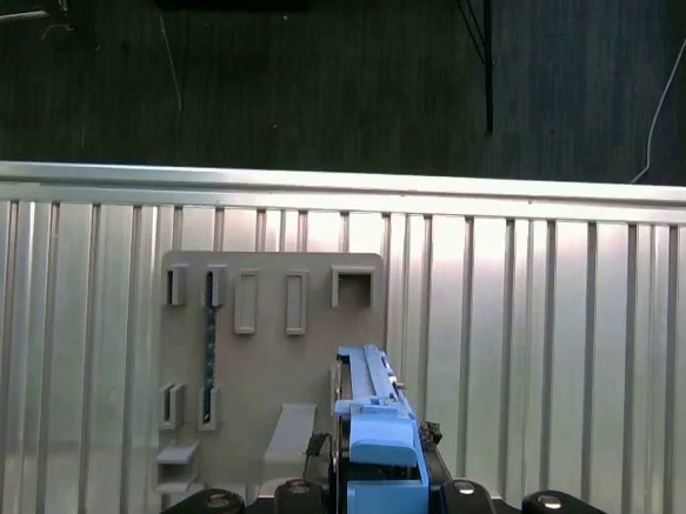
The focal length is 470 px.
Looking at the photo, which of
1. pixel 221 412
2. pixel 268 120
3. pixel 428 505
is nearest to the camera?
pixel 428 505

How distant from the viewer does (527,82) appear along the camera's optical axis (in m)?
1.226

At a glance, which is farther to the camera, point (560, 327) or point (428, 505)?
point (560, 327)

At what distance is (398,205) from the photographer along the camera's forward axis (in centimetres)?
44.4

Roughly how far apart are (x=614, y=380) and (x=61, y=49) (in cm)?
143.8

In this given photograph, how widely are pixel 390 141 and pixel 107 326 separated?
927mm

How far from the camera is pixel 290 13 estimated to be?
1.223 m

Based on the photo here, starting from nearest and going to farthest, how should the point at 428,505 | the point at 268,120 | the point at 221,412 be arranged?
the point at 428,505 < the point at 221,412 < the point at 268,120

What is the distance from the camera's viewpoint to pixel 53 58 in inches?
48.07

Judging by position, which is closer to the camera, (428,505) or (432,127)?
(428,505)

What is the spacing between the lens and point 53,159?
1213 millimetres

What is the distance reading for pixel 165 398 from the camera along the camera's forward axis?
1.337 ft

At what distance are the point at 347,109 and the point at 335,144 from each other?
9.5 cm

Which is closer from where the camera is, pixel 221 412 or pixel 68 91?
pixel 221 412

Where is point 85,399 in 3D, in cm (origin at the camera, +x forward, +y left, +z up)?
(43.5, 24.3, -13.4)

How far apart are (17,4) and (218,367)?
4.350 ft

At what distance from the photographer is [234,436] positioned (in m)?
0.430

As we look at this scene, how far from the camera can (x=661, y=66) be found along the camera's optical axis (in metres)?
1.236

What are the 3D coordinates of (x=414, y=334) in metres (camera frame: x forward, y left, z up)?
(0.441, -0.068, -0.073)

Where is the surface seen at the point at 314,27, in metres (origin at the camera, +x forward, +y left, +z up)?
(1.222, 0.075, 0.606)

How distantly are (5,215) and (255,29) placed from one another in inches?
38.23

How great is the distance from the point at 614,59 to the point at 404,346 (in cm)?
120.6

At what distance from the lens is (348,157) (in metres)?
1.213
